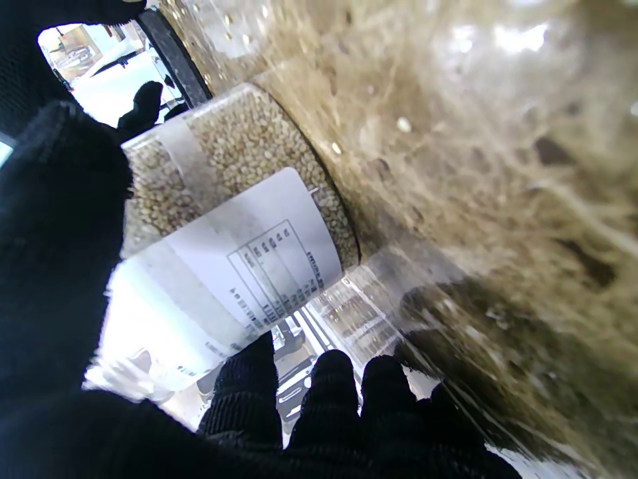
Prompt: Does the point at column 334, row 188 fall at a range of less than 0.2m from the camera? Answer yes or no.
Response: Yes.

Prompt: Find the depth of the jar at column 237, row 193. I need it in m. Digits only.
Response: 0.099

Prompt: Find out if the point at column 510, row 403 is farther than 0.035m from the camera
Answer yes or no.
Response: Yes.

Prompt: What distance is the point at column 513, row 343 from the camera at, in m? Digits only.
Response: 0.072

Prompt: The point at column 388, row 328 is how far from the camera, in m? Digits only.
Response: 0.134

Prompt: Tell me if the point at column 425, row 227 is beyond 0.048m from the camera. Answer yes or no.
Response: Yes.

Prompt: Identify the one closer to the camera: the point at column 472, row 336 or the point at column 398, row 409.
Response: point at column 472, row 336

